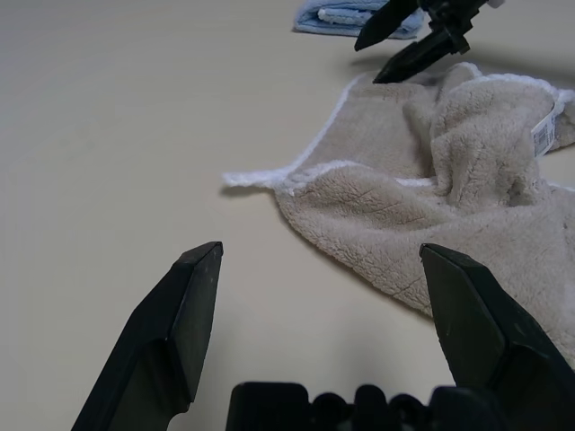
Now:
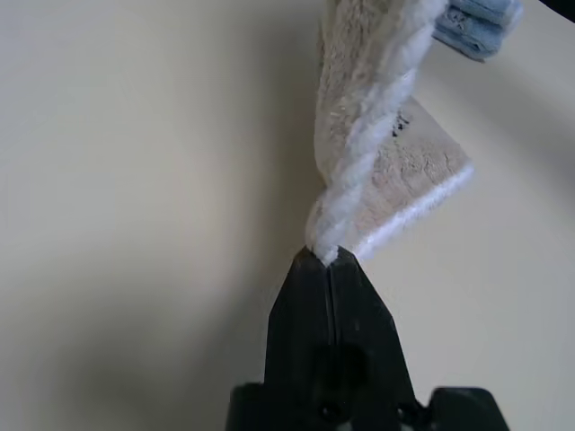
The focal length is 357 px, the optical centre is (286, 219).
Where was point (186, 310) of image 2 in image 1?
[270, 264]
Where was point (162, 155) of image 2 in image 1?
[215, 187]
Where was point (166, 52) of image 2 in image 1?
[189, 128]
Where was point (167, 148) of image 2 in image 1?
[217, 182]
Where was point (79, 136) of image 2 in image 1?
[161, 196]
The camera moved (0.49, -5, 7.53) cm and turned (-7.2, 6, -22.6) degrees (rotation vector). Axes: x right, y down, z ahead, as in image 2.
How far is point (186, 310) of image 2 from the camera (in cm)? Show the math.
Match in image 1: (270, 264)
Lens distortion: small
With the camera's turn undone = (270, 264) rotated by (7.2, -6, 22.6) degrees = (226, 203)
Parallax in y = 203 − 310 = -107 px
Pixels from centre = 203 − 219 = -16 px
Depth = (focal length × move down − pixels from centre × move ahead) ÷ parallax = (357 × (-5) − (-16) × 7.53) ÷ (-107) = (-1785 − (-120.48)) ÷ (-107) = -1664.52 ÷ (-107) = 15.6 cm
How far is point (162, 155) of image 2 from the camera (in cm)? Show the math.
Match in image 1: (215, 187)
Lens distortion: small
With the camera's turn undone = (215, 187) rotated by (7.2, -6, 22.6) degrees = (202, 107)
Parallax in y = 107 − 155 = -48 px
Pixels from centre = 107 − 219 = -112 px
Depth = (focal length × move down − pixels from centre × move ahead) ÷ parallax = (357 × (-5) − (-112) × 7.53) ÷ (-48) = (-1785 − (-843.36)) ÷ (-48) = -941.64 ÷ (-48) = 19.6 cm
